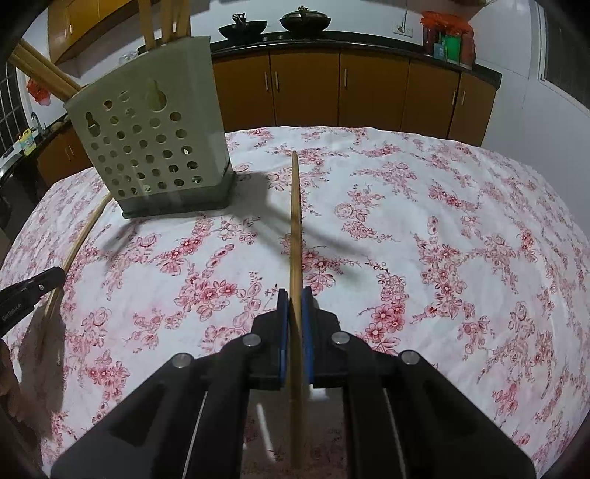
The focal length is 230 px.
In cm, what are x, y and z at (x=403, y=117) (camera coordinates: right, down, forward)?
(69.3, -77.7, 116.1)

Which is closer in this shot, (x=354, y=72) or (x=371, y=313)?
(x=371, y=313)

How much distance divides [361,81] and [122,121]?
4.342 ft

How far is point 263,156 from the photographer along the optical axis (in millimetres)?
248

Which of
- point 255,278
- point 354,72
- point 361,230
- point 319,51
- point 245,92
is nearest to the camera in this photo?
point 255,278

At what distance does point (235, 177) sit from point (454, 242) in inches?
8.54

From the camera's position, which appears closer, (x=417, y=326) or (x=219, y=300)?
(x=417, y=326)

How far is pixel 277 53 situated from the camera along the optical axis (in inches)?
36.01

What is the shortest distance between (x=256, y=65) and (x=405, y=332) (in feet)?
4.45

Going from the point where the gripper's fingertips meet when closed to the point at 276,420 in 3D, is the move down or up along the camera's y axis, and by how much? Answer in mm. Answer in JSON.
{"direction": "down", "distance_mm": 55}

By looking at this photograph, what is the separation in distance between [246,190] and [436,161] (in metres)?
0.24

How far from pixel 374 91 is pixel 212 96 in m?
1.30

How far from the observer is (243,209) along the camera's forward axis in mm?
189

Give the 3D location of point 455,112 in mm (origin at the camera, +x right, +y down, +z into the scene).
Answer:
(1093, -860, 1050)

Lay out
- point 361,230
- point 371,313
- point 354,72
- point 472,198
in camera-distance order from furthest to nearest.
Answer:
point 354,72
point 472,198
point 361,230
point 371,313

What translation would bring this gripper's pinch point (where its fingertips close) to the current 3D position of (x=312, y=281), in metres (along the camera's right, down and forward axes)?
(0.011, -0.011, 0.012)

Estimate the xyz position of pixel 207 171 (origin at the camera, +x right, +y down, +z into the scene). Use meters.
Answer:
(-0.069, -0.055, 0.167)

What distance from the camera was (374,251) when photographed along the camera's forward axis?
0.15m

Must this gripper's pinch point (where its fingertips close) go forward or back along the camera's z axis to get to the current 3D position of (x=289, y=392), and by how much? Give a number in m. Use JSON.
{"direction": "back", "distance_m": 0.031}

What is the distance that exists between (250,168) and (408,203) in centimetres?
16.4

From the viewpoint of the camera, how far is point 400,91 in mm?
1030

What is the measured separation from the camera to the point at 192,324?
12.4 centimetres

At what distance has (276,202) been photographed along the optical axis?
0.19m

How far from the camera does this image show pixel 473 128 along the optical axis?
3.600 ft

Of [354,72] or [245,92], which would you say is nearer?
[354,72]

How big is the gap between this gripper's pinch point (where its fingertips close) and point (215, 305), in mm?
50

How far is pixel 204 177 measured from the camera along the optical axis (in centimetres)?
17.0
